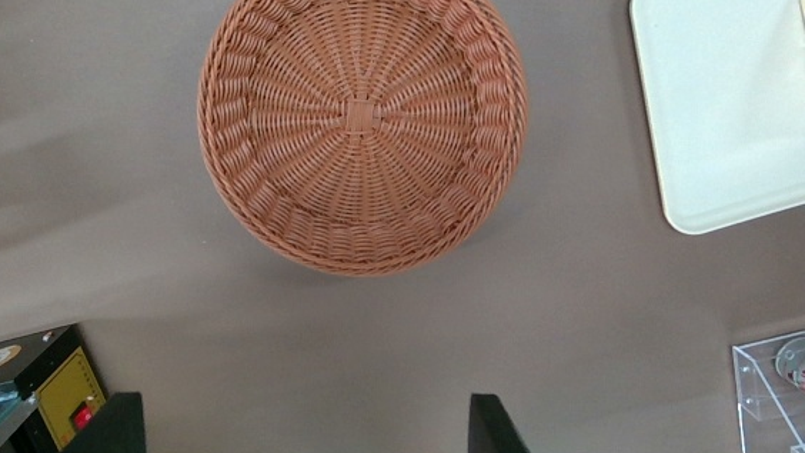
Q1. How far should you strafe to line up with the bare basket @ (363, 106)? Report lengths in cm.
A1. right by 2.5 centimetres

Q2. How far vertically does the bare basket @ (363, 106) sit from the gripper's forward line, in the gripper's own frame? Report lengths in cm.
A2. up by 10.2 centimetres

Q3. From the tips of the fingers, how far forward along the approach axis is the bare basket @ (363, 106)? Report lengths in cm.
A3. 38.9 centimetres

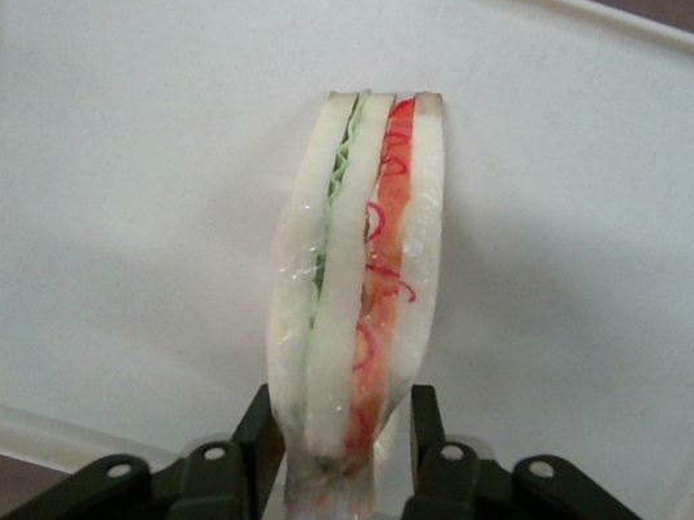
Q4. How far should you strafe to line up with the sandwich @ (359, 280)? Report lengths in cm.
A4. right by 0.4 centimetres

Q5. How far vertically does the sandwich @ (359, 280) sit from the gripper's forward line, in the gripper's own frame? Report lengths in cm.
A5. up by 4.6 centimetres

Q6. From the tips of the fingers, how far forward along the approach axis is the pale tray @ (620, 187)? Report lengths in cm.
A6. 5.4 centimetres

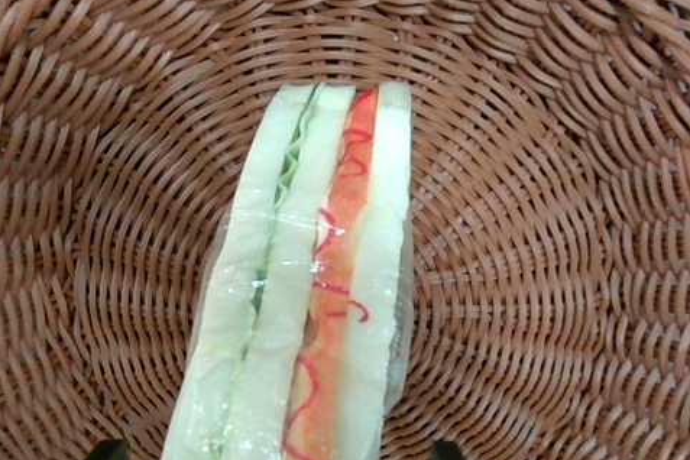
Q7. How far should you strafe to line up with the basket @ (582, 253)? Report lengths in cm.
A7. right by 11.1 centimetres

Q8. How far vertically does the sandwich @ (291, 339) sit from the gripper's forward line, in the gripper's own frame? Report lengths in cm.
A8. up by 4.0 centimetres

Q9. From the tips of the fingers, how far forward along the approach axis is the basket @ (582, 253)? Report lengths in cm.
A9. 6.0 centimetres

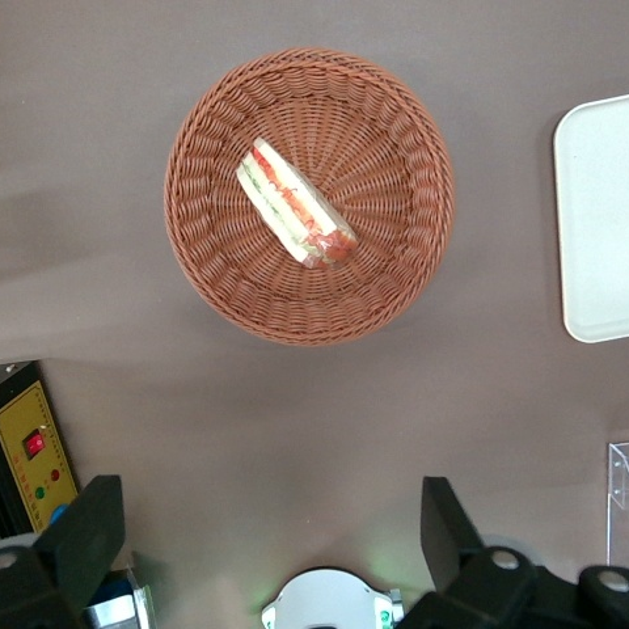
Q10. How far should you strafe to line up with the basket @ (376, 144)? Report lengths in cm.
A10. right by 8.0 centimetres

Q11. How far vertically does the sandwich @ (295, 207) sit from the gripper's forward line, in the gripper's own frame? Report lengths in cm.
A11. up by 10.4 centimetres

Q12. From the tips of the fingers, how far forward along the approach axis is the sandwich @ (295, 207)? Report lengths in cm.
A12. 32.5 centimetres

